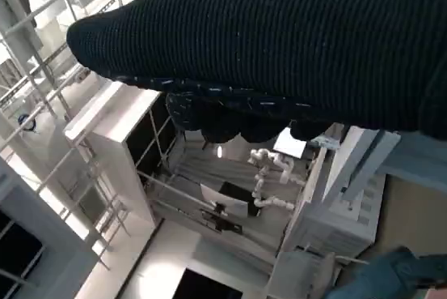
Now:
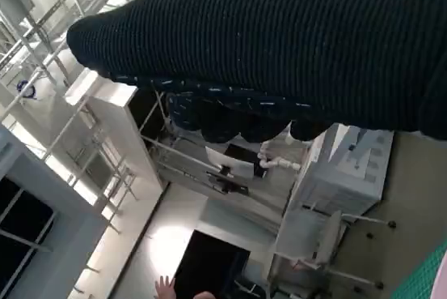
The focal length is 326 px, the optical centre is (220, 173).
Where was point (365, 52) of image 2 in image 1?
on the gripper
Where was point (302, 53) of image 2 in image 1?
on the gripper
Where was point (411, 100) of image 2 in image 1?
on the gripper
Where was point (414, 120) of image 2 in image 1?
on the gripper
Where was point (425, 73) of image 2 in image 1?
on the gripper
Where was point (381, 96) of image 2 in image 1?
on the gripper
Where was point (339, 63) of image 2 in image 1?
on the gripper
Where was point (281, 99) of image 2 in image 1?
on the gripper
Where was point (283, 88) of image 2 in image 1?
on the gripper
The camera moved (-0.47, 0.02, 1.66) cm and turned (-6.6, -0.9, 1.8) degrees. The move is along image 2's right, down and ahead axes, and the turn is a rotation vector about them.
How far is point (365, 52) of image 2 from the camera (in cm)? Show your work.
Match in image 1: it moves with the camera, so can't triangulate
Depth ≈ 6.6 cm
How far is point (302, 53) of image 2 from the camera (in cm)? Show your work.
Match in image 1: it moves with the camera, so can't triangulate
Depth ≈ 7.2 cm
